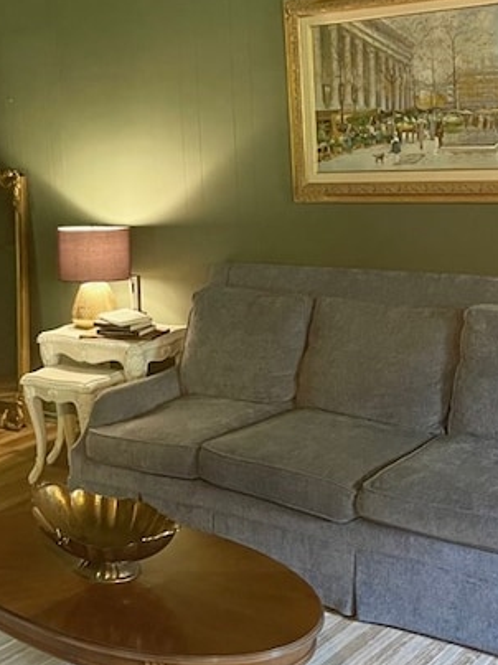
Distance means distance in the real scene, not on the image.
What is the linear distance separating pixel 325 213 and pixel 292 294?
1.30 ft

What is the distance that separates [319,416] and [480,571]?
1.02 m

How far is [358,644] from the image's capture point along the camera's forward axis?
3.17 metres

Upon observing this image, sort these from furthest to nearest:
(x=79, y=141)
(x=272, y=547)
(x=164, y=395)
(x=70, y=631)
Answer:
(x=79, y=141) > (x=164, y=395) > (x=272, y=547) > (x=70, y=631)

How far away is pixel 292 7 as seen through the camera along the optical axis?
419 cm

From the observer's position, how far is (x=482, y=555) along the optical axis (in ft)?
9.86

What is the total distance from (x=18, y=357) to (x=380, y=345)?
7.86 ft

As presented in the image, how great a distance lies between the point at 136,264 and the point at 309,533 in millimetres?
2087

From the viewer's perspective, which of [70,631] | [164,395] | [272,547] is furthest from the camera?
[164,395]

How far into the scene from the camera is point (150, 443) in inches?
147

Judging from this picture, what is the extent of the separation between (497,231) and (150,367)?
168cm

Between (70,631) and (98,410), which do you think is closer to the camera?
(70,631)

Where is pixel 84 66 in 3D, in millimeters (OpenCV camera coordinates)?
(-835, -1352, 4975)

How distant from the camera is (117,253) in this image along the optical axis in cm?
474

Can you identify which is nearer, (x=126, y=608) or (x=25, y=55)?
(x=126, y=608)

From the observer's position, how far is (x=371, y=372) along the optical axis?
3.82 meters

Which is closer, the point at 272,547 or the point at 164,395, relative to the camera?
the point at 272,547

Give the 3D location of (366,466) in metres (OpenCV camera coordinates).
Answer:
(0.38, 0.43, 3.33)

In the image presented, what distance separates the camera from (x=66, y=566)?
9.05 feet

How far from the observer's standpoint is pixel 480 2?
12.2 ft

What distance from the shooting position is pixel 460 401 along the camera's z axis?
11.8 ft

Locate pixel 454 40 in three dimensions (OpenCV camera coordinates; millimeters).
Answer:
(786, -1121, 3824)

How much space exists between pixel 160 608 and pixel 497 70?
2366mm
